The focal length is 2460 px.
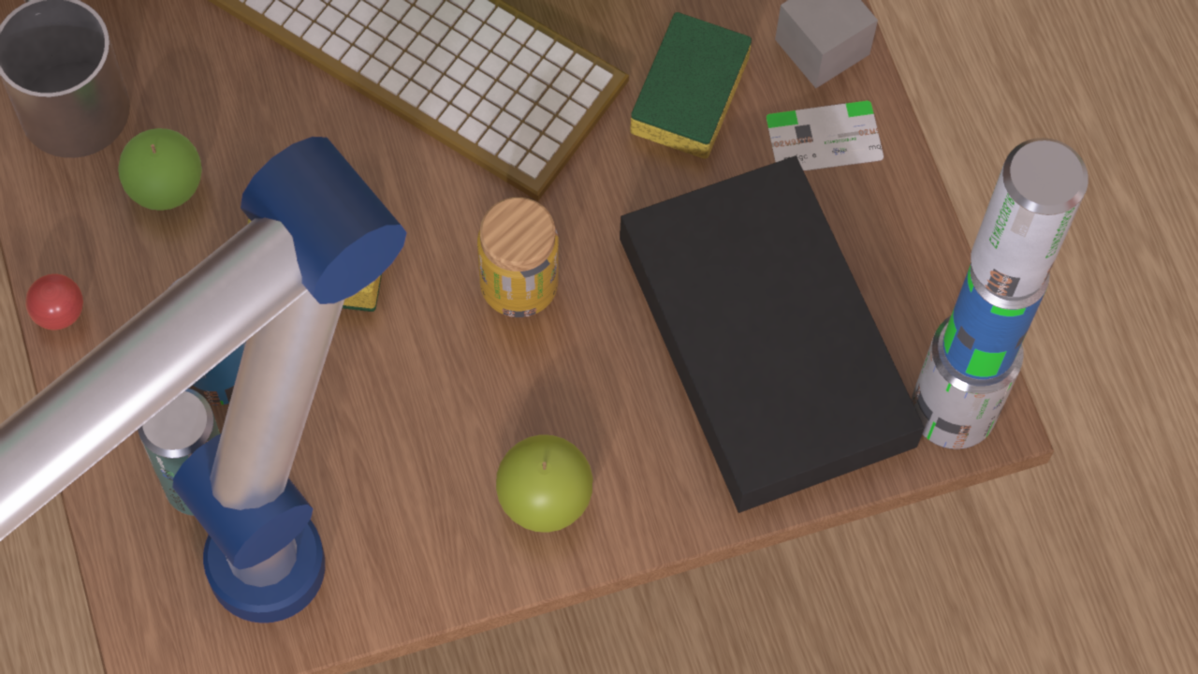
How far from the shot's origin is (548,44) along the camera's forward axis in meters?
1.974

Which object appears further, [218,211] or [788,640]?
[788,640]

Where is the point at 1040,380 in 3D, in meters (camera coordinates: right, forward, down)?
(0.516, 2.873, 0.051)

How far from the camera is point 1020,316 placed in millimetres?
1648

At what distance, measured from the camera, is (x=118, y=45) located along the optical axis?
6.516 ft

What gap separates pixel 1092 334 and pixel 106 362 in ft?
5.726

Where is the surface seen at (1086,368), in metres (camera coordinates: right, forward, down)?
(0.571, 2.880, 0.037)

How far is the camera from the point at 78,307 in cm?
186.7

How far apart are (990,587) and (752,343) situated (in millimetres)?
1021

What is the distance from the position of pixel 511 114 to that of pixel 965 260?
14.80 inches

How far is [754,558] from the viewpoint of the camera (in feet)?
9.128

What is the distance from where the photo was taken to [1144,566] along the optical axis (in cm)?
278.6

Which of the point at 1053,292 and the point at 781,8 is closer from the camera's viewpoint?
the point at 781,8

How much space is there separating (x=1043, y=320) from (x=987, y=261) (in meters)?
1.330

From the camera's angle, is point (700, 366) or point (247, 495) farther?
point (700, 366)

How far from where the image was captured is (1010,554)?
2789mm

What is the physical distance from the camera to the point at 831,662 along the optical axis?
273.6cm
